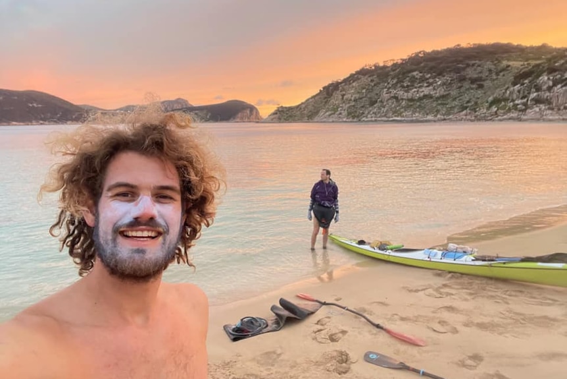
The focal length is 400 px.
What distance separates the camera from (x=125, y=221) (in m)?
2.02

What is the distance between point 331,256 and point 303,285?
2306 mm

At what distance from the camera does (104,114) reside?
296 cm

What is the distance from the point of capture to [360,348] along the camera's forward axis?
19.0 ft

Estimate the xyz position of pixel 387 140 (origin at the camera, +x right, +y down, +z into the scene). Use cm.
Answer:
(1715, -817, 6556)

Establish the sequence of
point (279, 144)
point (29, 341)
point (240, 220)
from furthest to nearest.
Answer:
point (279, 144)
point (240, 220)
point (29, 341)

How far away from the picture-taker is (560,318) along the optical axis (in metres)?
6.38

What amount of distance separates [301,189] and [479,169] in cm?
1375

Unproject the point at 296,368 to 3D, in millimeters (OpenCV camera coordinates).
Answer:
(173, 2409, 5332)

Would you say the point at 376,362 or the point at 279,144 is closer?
the point at 376,362

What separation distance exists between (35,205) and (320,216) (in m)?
14.2

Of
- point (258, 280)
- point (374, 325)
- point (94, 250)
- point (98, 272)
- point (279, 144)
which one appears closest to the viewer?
point (98, 272)

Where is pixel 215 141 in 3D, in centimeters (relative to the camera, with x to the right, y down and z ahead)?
(-54, -38, 312)

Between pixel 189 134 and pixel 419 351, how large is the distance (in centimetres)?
470

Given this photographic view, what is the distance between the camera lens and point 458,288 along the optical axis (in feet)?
26.1

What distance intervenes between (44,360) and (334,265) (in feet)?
29.1

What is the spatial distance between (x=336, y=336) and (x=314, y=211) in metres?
5.51

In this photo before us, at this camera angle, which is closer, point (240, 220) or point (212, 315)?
point (212, 315)

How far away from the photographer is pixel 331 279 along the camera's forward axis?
362 inches

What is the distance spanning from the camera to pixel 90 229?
2615 millimetres

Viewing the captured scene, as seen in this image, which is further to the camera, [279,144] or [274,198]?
[279,144]

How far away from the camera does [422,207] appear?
16.6 metres

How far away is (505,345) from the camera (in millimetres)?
5629
